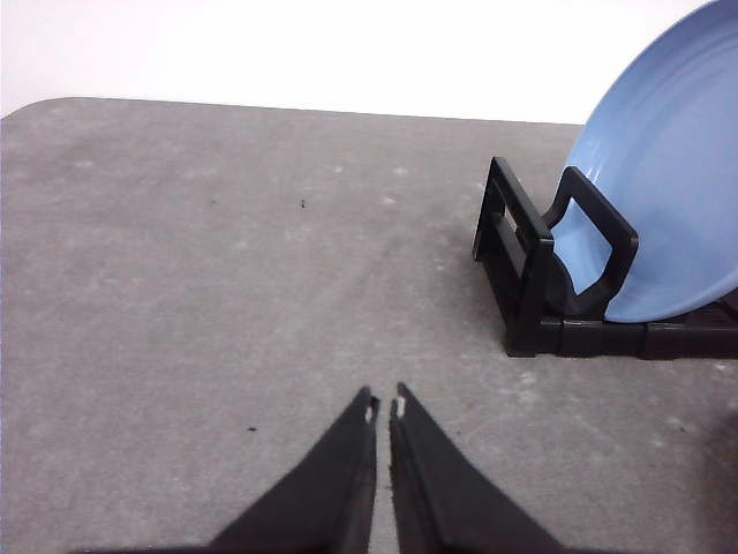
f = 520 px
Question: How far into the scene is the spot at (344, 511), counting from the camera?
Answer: 7.6 cm

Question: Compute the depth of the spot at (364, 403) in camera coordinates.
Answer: 11.7 cm

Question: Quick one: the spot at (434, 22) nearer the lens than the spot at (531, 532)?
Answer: Nope

